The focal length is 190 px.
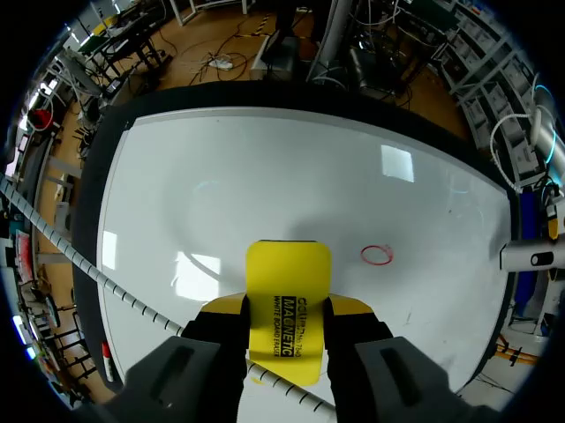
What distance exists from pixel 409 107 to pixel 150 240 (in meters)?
1.737

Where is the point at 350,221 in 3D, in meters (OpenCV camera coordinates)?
(0.067, 0.006, 0.188)

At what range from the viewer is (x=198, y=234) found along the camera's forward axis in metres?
0.179

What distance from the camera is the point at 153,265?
171 mm

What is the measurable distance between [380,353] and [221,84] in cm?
32.1

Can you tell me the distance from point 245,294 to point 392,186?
197 millimetres

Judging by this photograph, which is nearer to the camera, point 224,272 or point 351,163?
point 224,272

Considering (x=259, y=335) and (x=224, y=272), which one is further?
(x=224, y=272)

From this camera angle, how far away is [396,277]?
183mm

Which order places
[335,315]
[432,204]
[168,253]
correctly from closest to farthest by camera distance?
[335,315] < [168,253] < [432,204]

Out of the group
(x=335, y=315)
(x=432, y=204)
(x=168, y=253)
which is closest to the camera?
(x=335, y=315)

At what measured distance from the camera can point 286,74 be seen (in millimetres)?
753

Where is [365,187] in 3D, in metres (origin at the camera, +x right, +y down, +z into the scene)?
(0.087, -0.032, 0.194)

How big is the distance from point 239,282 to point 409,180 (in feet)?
0.770

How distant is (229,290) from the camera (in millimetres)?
174

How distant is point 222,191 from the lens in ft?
0.612

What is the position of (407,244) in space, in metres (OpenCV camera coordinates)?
(0.145, 0.034, 0.188)

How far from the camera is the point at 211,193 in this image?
0.186 m

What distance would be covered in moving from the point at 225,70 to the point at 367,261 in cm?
163.6

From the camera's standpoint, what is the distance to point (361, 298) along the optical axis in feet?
0.585

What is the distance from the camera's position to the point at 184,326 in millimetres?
163

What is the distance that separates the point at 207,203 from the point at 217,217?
1.9cm
